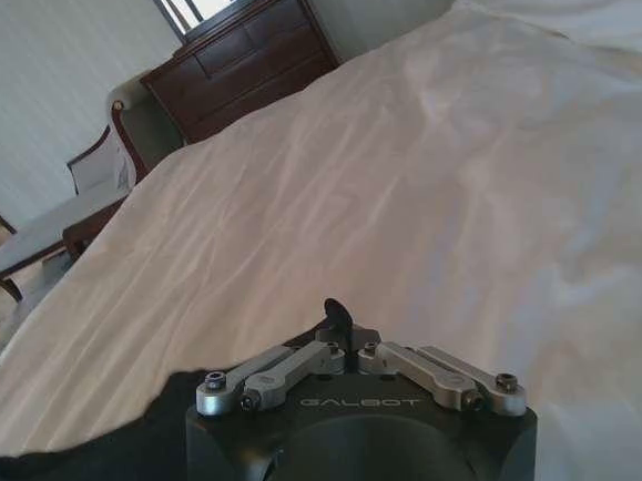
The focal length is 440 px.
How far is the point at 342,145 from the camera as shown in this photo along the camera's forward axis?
75.6cm

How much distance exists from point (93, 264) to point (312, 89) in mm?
721

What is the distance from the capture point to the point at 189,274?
0.650m

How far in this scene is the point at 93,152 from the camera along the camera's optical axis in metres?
3.351

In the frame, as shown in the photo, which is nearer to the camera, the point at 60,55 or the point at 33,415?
the point at 33,415

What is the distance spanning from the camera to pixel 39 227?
3331 mm

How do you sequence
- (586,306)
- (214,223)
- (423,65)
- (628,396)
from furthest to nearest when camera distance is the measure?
(423,65), (214,223), (586,306), (628,396)

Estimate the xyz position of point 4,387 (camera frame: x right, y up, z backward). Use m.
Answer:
(-0.474, -0.221, -0.652)

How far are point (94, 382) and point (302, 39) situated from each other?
8.156 feet

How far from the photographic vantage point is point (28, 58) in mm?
3115

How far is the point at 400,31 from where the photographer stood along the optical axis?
2.980 meters

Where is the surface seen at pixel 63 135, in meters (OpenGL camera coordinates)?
(-2.037, 0.831, -3.430)

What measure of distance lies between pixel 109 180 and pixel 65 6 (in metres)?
1.215

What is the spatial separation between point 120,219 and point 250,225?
0.608m

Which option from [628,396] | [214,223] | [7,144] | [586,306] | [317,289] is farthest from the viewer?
[7,144]

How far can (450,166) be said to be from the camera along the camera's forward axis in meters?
0.524

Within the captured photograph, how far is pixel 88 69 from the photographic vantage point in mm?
3158

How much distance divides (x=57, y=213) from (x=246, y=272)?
347.9 centimetres

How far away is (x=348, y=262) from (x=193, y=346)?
19.9cm

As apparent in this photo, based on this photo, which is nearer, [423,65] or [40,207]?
[423,65]

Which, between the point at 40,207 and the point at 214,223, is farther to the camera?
the point at 40,207

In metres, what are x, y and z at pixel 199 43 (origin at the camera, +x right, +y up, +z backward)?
(-0.739, 1.195, -2.622)

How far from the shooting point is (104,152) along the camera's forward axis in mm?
3323
